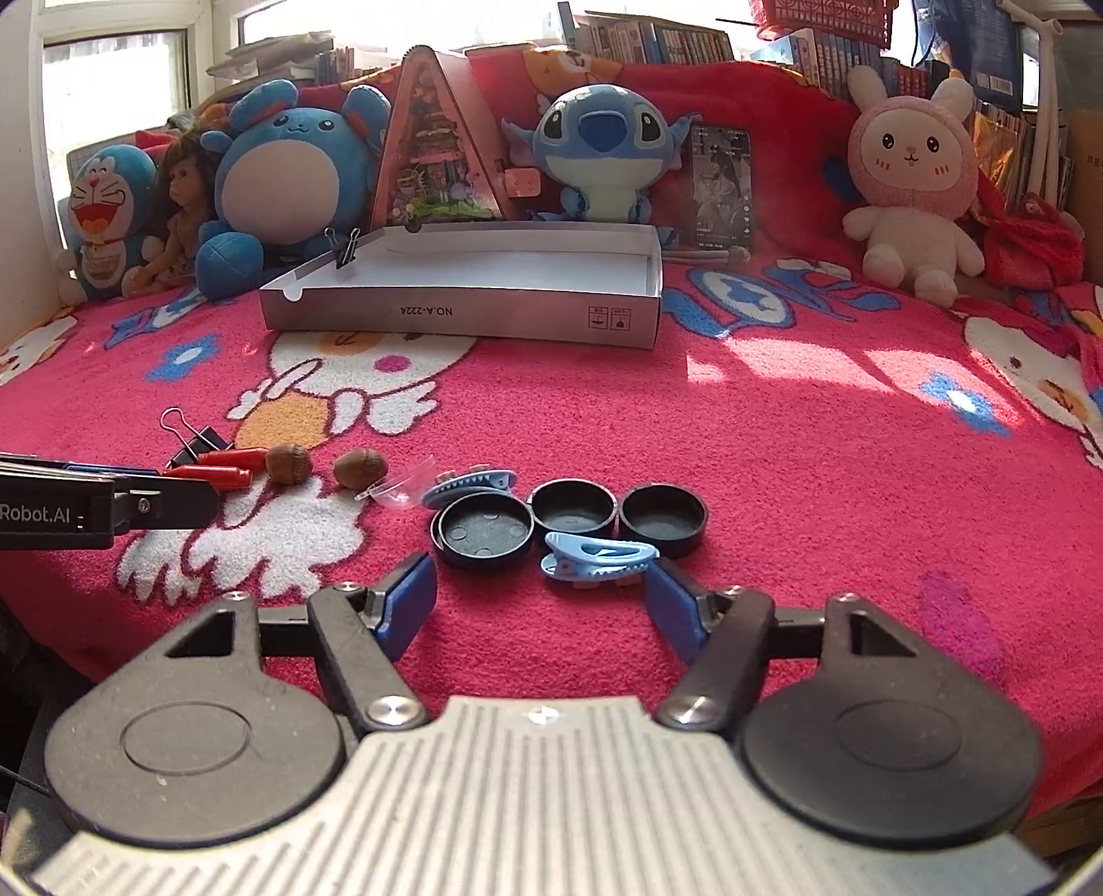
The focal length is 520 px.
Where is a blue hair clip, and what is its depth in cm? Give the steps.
Location: (584, 561)
Endpoints: (596, 587), (602, 539)
Size in pixels = sqrt((602 - 596)^2 + (587 - 539)^2) = 48 px
Real size ≈ 1.6 cm
Depth = focal length * real size / size in pixels = 520 * 1.6 / 48 = 17.3 cm
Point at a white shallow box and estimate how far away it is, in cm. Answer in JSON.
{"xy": [599, 271], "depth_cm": 44.7}
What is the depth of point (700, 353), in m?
0.315
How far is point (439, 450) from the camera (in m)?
0.239
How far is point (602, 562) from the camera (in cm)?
16.4
